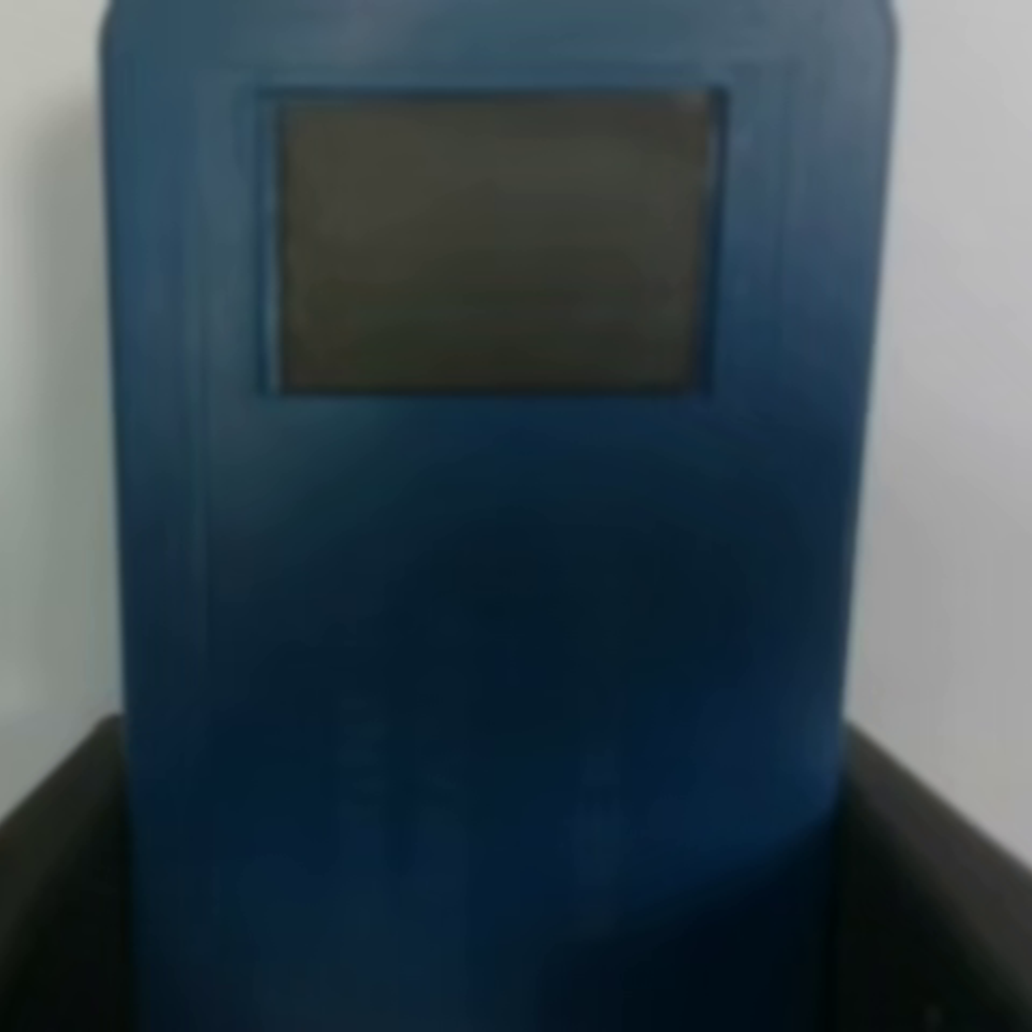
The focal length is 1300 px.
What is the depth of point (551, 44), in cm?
8.6
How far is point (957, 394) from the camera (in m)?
0.12
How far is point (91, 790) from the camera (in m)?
0.10
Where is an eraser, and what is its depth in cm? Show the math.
Pixel: (497, 557)
Edge pixels: (119, 516), (856, 516)
Size in the image = 856 - 119 = 737 px
Actual size ≈ 5.2 cm
Depth = focal length * actual size / size in the image = 1300 * 5.2 / 737 = 9.2 cm
